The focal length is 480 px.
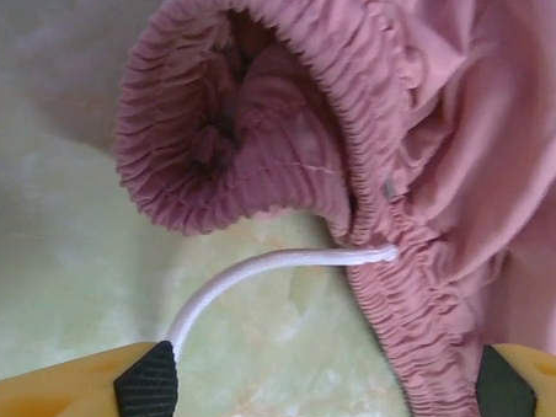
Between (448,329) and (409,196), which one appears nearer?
(409,196)

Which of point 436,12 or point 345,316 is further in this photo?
point 345,316

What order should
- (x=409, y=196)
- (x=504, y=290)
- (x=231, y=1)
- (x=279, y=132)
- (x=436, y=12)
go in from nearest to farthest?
(x=231, y=1) < (x=279, y=132) < (x=436, y=12) < (x=409, y=196) < (x=504, y=290)

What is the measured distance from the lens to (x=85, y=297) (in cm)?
12.6

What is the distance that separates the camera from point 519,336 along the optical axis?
0.619 ft

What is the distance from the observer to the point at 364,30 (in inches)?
4.08

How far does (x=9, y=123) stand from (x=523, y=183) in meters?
0.143

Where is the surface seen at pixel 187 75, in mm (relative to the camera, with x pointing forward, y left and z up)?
(115, 21, 31)

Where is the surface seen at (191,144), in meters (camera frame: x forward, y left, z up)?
(0.126, 0.022, 0.017)

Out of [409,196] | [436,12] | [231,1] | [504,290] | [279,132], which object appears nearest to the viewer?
[231,1]

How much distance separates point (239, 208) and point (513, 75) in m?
0.095

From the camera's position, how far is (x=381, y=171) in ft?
0.414

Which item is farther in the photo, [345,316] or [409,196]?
[345,316]

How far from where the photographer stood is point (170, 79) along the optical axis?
110mm

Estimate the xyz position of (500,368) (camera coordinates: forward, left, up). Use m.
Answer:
(0.082, -0.039, -0.028)

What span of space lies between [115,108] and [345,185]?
0.062m

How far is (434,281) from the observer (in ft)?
0.603

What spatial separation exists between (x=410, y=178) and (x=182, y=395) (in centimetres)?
10.1

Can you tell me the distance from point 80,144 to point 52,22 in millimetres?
29

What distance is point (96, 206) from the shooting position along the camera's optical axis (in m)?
0.125

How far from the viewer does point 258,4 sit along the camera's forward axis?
9.5 centimetres

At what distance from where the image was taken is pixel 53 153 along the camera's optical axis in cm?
11.7

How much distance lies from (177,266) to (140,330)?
2.0cm
